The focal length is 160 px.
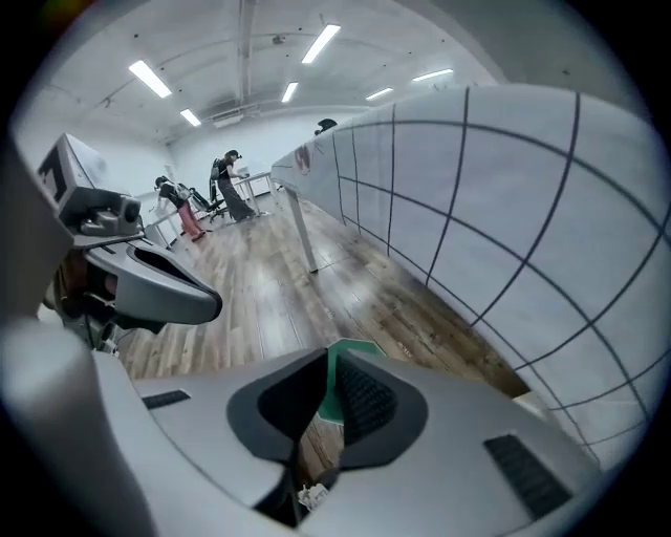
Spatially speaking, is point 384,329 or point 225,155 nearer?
point 384,329

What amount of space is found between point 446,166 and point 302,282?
1.03 m

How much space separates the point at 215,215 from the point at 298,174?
491.0cm

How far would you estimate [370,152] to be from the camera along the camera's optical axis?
15.2 centimetres

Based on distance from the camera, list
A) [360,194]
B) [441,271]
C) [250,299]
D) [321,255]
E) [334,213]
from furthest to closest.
[321,255], [250,299], [334,213], [360,194], [441,271]

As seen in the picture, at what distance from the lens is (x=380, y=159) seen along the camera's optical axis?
0.15 metres

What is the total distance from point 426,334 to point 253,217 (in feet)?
10.54

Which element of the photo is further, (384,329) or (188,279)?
(384,329)

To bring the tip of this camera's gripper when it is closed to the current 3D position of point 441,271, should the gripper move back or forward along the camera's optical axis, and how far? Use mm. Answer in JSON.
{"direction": "forward", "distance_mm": 34}

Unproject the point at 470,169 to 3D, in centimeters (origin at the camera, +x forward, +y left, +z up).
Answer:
(7.8, -9.3, 6.8)

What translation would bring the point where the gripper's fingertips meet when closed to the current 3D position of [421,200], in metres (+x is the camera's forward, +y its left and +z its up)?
(0.021, -0.086, 0.114)

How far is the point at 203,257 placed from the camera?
177.6cm

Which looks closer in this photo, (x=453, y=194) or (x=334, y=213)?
(x=453, y=194)

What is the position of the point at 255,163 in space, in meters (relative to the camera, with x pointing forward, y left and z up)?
(2.582, 1.561, 2.063)

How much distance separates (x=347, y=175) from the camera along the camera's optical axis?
21.0cm

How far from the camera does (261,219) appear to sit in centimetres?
252.7

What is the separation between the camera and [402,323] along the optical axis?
0.70m

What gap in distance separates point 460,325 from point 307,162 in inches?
35.26

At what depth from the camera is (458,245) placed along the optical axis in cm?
11.3

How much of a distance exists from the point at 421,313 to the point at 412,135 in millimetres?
805

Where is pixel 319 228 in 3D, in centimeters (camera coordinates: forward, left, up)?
(174.4, 17.5, 45.0)

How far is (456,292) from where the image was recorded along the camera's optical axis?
132mm

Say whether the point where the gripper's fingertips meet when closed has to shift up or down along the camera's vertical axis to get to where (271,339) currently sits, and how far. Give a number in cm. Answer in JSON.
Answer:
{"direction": "down", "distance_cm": 31.7}

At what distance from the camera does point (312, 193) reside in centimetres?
35.8

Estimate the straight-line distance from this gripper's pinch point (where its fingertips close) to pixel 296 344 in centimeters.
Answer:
70.6

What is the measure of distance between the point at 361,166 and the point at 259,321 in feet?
3.07

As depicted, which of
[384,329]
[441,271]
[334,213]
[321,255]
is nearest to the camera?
[441,271]
